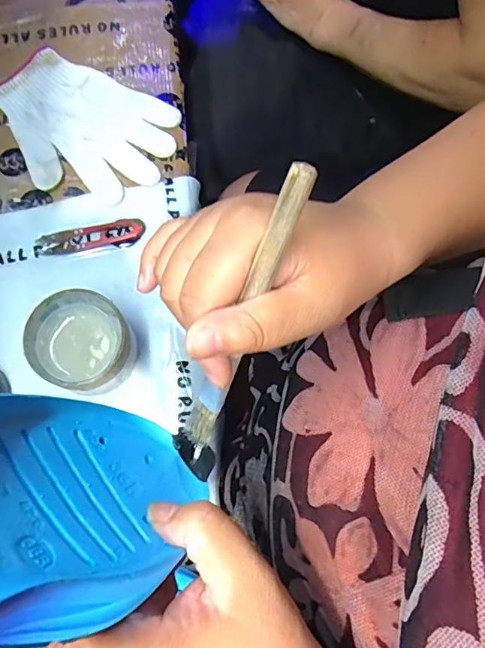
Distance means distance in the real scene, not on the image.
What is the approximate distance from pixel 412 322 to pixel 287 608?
0.526ft

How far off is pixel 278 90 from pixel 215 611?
2.103 feet

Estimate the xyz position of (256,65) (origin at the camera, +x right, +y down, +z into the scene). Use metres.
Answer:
(0.019, -0.362, 0.680)

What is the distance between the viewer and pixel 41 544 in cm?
16.8

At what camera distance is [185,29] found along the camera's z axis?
77.2 centimetres

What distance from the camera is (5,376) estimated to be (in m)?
0.435

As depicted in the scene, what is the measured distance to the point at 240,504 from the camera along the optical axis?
42.1 centimetres

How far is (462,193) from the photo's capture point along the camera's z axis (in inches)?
10.09

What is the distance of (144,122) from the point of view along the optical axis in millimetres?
512

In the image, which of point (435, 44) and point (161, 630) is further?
point (435, 44)

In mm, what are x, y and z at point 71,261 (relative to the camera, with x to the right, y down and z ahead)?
(-165, -60, 469)

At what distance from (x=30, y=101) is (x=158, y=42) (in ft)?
0.516

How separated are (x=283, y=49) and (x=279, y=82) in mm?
46

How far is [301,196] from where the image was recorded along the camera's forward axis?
0.594ft

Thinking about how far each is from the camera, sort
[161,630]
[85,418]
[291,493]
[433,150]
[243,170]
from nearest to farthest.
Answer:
[161,630], [85,418], [433,150], [291,493], [243,170]

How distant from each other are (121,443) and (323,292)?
12.5cm

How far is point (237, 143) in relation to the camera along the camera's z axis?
664mm

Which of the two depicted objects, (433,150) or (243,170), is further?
(243,170)

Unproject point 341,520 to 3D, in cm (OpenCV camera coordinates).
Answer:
(5.4, 10.6, 26.3)

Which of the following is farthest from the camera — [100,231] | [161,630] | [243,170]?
[243,170]

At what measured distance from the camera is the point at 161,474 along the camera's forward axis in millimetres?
247

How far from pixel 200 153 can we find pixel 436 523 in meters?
0.577

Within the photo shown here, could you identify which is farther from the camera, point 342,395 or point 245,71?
point 245,71
